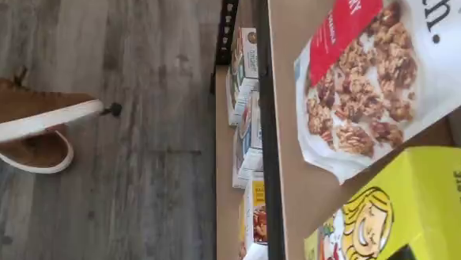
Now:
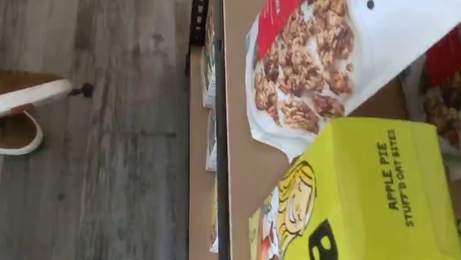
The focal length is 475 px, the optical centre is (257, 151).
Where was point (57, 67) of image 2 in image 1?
[86, 88]
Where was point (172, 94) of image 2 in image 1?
[198, 113]
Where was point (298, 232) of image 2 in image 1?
[371, 255]
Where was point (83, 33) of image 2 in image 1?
[111, 54]
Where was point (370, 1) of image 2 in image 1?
[436, 36]
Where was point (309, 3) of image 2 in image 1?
[369, 35]
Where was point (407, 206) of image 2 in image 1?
out of view
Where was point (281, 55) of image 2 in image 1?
[338, 83]
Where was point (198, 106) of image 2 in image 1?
[223, 124]
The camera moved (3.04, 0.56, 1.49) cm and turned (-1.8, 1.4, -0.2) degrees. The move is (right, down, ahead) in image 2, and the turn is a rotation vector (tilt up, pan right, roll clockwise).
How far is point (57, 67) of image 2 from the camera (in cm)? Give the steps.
In image 1: (86, 88)
Lens distortion: small
Corrected for the turn = (86, 88) rotated by (1.8, -1.4, 0.2) degrees = (72, 71)
Shift in x = 72 − 57 = 15 px
Pixels from centre = 72 − 257 = -185 px
Depth = (focal length × move right − pixels from centre × move ahead) ÷ shift = (475 × 3.04 − (-185) × 1.49) ÷ 15 = (1444 − (-275.65)) ÷ 15 = 1719.65 ÷ 15 = 114.6 cm
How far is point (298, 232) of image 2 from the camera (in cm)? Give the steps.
In image 1: (371, 255)
Lens distortion: small
Corrected for the turn = (371, 255) rotated by (1.8, -1.4, 0.2) degrees = (358, 239)
Shift in x = 358 − 298 = 60 px
Pixels from centre = 358 − 257 = 101 px
Depth = (focal length × move right − pixels from centre × move ahead) ÷ shift = (475 × 3.04 − 101 × 1.49) ÷ 60 = (1444 − 150.49) ÷ 60 = 1293.51 ÷ 60 = 21.6 cm
